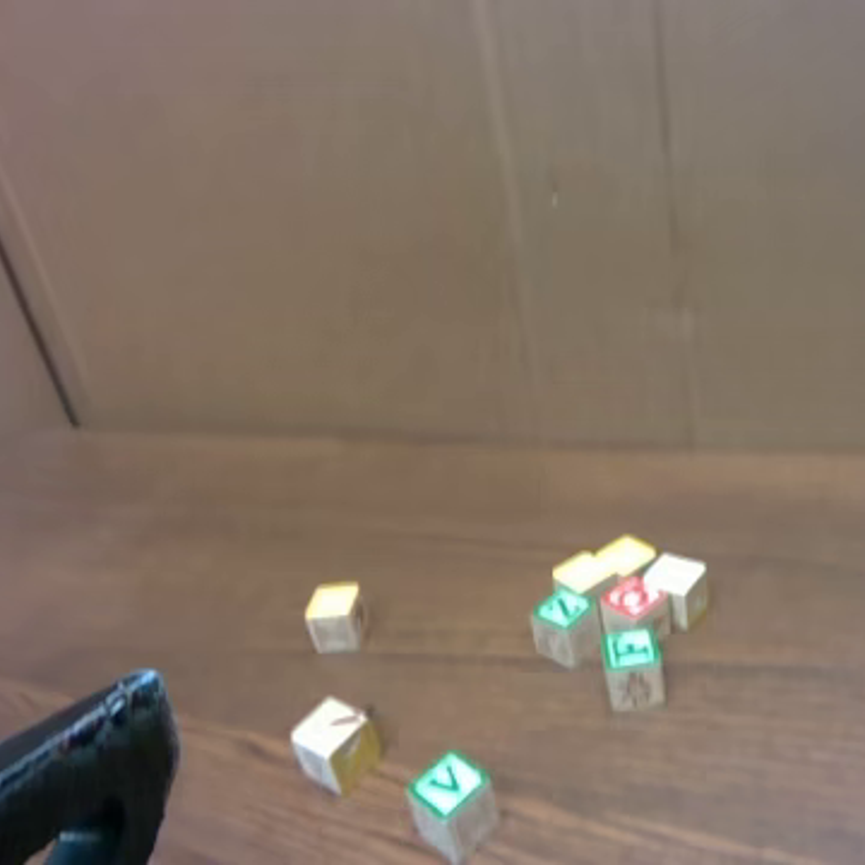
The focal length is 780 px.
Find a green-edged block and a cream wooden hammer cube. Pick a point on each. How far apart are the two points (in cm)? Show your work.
Green-edged block: pixel (452, 779), depth ≈ 36.5 cm
Cream wooden hammer cube: pixel (337, 609), depth ≈ 50.6 cm
Gap in the image plane ≈ 10.3 cm
Depth gap = 50.6 − 36.5 = 14.1 cm
Straight-line distance = √(gap in the image plane² + depth gap²) = √(10.3² + 14.1²) = 17.5 cm
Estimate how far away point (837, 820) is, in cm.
34.8
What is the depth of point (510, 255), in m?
0.679
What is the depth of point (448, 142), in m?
0.657
